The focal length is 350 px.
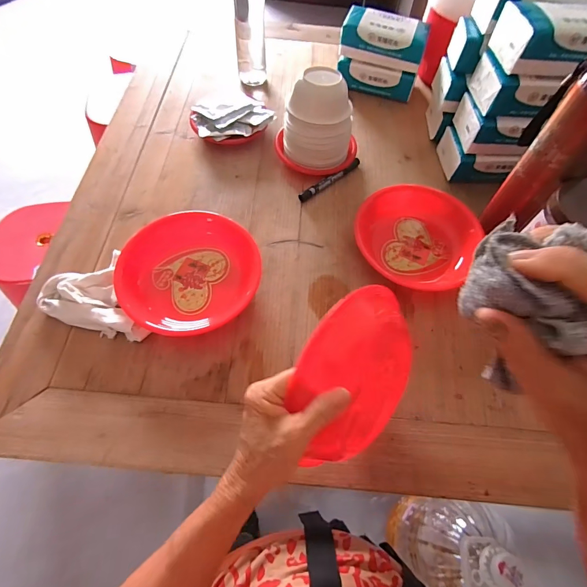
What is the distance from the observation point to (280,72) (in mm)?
765

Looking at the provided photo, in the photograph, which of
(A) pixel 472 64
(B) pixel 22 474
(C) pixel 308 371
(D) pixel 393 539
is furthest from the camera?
(B) pixel 22 474

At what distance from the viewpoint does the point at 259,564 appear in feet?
1.223

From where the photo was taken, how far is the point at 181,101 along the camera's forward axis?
27.83 inches

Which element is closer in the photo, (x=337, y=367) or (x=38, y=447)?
(x=337, y=367)

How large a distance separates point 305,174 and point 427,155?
0.756 ft

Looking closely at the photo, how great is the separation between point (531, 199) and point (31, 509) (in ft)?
5.005

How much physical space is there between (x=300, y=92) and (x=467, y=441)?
1.775 ft

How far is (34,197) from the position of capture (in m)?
1.680

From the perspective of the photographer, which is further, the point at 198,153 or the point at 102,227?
the point at 198,153

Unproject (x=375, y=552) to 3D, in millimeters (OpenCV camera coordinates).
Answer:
(90, 283, 385)

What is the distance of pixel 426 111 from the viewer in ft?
2.312

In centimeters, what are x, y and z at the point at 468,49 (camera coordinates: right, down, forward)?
(26.9, -37.4, 54.2)

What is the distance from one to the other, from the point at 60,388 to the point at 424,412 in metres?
0.457

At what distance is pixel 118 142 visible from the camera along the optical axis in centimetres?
64.4

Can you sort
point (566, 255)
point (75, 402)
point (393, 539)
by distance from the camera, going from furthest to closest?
point (393, 539) → point (75, 402) → point (566, 255)

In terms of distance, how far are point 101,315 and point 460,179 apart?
1.951 ft

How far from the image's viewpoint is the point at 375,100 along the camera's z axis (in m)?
0.728

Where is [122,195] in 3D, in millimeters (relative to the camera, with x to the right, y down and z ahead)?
(-284, -163, 588)

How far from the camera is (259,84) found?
0.741 metres

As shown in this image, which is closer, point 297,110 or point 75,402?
point 75,402

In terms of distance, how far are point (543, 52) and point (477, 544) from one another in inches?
33.63

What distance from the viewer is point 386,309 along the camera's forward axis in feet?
1.127
